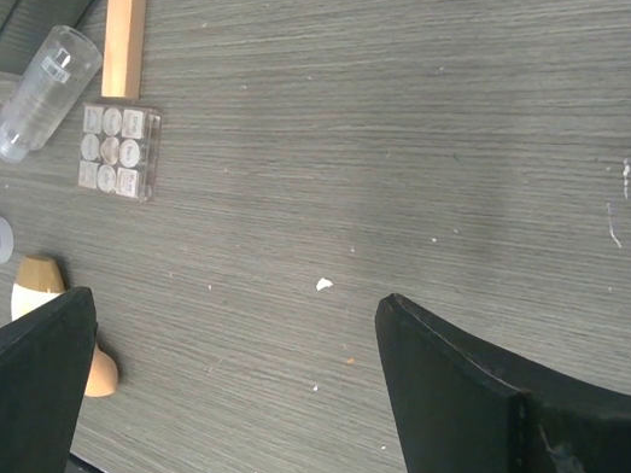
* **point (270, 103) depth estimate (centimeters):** 31.6
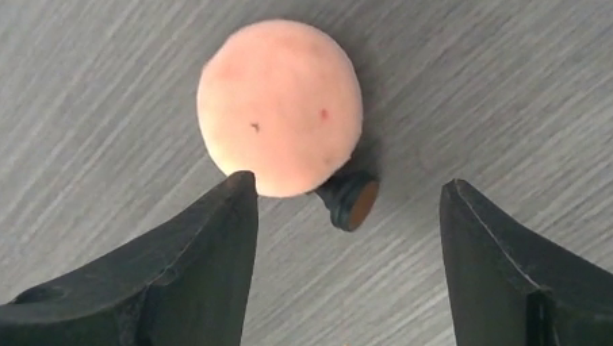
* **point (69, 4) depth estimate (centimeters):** 23.0
